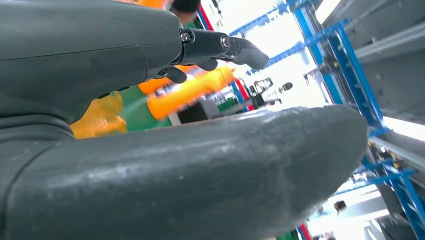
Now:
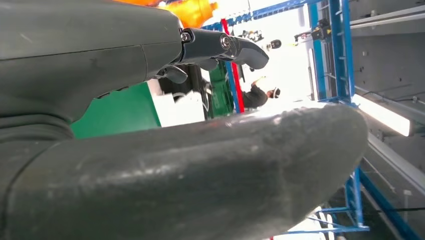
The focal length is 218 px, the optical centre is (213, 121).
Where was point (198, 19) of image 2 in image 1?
[221, 83]
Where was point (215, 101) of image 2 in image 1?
hidden
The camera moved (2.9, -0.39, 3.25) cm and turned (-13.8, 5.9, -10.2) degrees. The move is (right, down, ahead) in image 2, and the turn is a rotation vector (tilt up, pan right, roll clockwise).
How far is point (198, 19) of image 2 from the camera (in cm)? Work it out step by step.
In image 1: (221, 83)
Lens distortion: small
Corrected for the turn = (221, 83) rotated by (13.8, -5.9, 10.2) degrees = (210, 26)
Parallax in x = 210 - 198 = 12 px
Pixels from centre = 210 - 213 = -3 px
Depth = (focal length * move right - pixels from centre * move ahead) / parallax = (218 * 2.9 - (-3) * 3.25) / 12 = (632.2 - (-9.75)) / 12 = 641.95 / 12 = 53.5 cm
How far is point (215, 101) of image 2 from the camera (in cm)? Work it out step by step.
In image 1: hidden, so can't triangulate
Depth ≈ 252.8 cm
